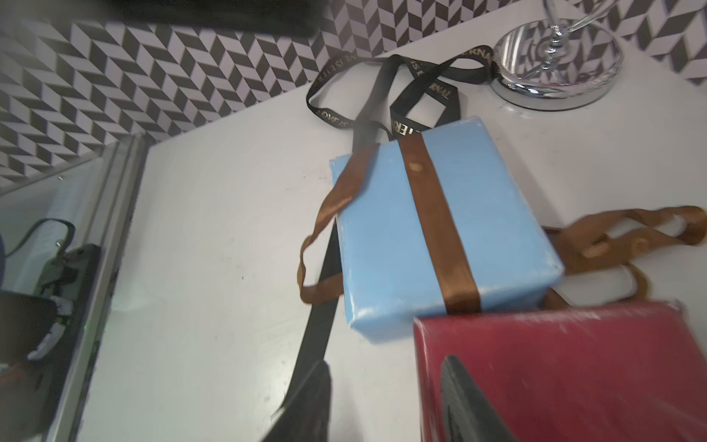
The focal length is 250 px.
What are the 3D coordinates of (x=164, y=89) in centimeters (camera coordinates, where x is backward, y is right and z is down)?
(-38.0, -31.2, -20.1)

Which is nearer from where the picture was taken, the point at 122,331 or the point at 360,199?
the point at 360,199

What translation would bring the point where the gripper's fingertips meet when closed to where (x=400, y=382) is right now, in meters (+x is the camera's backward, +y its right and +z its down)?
(-0.104, 0.022, 0.065)

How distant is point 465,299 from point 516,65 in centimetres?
32.6

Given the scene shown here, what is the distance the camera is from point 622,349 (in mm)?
119

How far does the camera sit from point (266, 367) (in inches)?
8.96

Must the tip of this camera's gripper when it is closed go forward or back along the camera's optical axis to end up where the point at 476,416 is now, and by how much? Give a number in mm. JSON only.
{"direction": "back", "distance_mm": 31}

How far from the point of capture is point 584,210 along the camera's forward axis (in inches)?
9.18

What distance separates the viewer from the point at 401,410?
0.624 feet

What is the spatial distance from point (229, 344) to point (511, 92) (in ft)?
1.391

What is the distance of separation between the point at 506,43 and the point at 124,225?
0.595 metres

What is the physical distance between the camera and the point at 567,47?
0.318 metres

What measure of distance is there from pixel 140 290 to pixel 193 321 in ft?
0.322

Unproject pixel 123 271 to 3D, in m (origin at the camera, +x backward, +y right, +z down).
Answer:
(-0.321, -0.318, 0.051)

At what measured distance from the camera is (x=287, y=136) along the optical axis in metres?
0.382

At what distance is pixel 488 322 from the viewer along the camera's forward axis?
131mm

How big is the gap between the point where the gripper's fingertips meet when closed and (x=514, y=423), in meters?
0.072

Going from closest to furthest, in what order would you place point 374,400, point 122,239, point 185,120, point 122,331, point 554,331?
point 554,331 < point 374,400 < point 122,331 < point 122,239 < point 185,120

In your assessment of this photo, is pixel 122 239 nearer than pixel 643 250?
No

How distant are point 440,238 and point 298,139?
0.288 metres

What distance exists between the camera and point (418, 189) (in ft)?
0.626

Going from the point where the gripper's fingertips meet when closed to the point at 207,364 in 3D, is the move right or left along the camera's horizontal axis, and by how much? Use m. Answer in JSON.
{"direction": "left", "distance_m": 0.161}

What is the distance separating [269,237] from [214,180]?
155 mm

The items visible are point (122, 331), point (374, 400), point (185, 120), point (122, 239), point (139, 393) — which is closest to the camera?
point (374, 400)

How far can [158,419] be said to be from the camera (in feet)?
0.743

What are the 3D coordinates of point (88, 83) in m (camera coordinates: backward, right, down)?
(-0.353, -0.397, -0.193)
